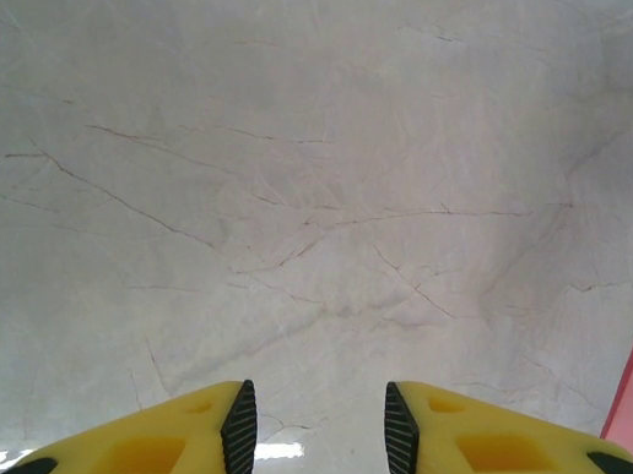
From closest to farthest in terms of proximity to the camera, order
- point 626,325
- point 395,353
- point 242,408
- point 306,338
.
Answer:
point 242,408 < point 306,338 < point 395,353 < point 626,325

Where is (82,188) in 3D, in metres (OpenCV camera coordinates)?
(-0.072, -0.015, 0.148)

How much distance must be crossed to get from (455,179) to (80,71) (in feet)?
0.534

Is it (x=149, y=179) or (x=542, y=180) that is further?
(x=542, y=180)

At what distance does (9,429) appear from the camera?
0.466 feet

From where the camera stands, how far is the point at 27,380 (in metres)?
0.144

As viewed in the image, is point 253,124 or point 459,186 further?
point 459,186

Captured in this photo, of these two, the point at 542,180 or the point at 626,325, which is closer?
the point at 542,180

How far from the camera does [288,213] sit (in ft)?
0.605

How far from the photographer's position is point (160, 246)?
161 millimetres

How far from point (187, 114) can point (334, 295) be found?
3.54 inches

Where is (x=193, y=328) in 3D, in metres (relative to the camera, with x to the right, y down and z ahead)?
(-0.043, 0.032, 0.168)

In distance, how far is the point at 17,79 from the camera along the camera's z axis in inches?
5.41

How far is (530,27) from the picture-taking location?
9.80 inches

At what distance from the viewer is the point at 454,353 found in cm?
23.4

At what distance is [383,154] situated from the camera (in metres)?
0.205

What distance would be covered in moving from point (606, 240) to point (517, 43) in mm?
137

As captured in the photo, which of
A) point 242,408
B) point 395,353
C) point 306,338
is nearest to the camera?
point 242,408

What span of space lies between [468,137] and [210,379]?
6.25 inches

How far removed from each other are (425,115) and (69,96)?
14.4 centimetres

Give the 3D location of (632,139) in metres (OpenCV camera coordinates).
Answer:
(0.203, -0.063, 0.305)

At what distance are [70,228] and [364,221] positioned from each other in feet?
0.364

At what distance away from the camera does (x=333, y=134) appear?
0.192 meters
